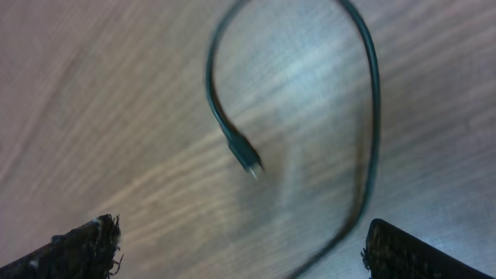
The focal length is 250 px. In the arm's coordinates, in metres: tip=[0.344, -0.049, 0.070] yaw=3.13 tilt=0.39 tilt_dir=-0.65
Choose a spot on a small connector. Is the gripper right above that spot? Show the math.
Small connector: at (245, 153)
Spot straight below the gripper: (283, 168)
Offset right in the picture ≈ -0.026 m
Offset up in the picture ≈ 0.009 m
Picture right, in the arm's axes = (cos(yaw), sin(yaw)) = (cos(3.13), sin(3.13)) = (-1.000, 0.012)
Picture up, in the arm's axes = (-sin(yaw), cos(yaw)) = (-0.012, -1.000)
Move = offset right × picture right + offset up × picture up = -0.026 × (-1.000, 0.012) + 0.009 × (-0.012, -1.000) = (0.026, -0.009) m
New position = tip + move = (0.344, -0.049) + (0.026, -0.009) = (0.370, -0.058) m
Distance to move = √(0.026² + (-0.009)²) = 0.028 m
Lined up (within 0.02 m)? 0.028 ≥ 0.02, so no
